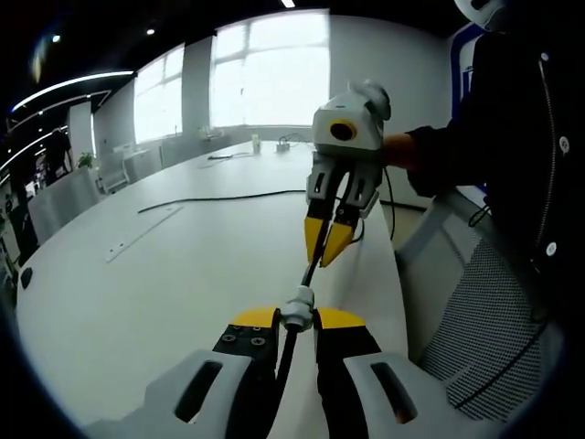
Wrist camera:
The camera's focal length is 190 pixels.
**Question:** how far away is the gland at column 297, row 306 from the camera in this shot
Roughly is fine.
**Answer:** 5 inches

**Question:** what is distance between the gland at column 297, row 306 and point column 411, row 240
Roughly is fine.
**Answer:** 12 inches

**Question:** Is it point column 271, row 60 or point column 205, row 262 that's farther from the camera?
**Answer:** Point column 271, row 60

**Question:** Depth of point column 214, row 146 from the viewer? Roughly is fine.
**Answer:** 105 inches

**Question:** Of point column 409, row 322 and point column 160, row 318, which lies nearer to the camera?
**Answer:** Point column 160, row 318

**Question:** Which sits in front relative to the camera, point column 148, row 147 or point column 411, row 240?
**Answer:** Point column 411, row 240

